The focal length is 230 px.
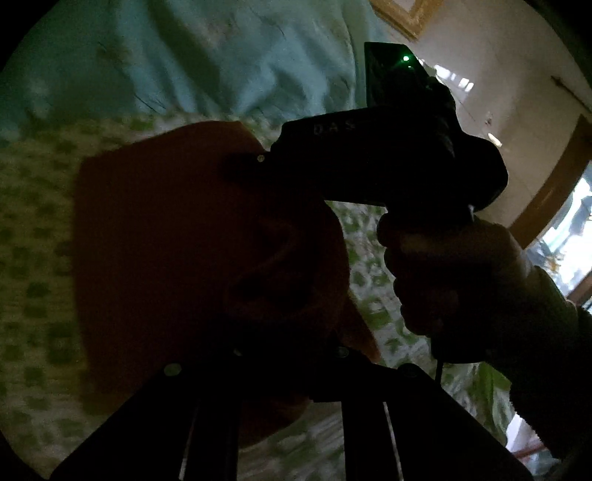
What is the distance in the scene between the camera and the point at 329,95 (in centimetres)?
36.4

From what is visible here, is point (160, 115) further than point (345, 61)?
No

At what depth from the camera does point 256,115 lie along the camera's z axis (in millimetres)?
338

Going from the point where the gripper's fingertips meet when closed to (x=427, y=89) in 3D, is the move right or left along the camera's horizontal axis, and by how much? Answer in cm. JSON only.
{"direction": "right", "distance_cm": 6.2}

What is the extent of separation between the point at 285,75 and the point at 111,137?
0.289m

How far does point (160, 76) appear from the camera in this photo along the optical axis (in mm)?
224

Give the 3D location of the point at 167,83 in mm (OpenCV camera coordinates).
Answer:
(-189, -250, 241)

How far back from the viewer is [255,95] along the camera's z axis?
31.1cm

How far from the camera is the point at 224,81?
269 millimetres

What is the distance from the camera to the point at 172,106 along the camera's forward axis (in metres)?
0.274

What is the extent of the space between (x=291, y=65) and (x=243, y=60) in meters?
0.085

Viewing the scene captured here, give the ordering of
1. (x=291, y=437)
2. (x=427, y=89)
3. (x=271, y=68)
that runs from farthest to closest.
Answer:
(x=271, y=68) > (x=291, y=437) > (x=427, y=89)

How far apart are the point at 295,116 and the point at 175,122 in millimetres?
212

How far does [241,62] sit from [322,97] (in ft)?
0.567

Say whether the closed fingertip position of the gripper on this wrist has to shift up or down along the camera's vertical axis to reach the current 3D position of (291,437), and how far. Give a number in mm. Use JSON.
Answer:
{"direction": "down", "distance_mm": 135}

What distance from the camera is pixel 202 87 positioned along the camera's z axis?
269 millimetres

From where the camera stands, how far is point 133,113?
0.236 meters

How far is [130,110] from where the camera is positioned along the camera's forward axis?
236 mm

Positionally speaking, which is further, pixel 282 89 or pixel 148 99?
pixel 282 89

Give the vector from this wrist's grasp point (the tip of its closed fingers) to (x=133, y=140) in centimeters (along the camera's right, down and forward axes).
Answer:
(-22.6, -19.0, 11.1)

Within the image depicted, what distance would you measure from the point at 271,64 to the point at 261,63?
0.017 meters

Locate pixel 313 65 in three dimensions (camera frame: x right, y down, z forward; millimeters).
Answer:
(38, -321, 305)

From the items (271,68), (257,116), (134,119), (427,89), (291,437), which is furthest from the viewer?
(257,116)

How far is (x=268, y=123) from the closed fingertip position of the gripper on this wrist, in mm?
329

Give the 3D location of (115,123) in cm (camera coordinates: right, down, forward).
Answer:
(-25.4, -18.0, 21.9)

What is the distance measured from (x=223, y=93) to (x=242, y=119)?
5.6 cm
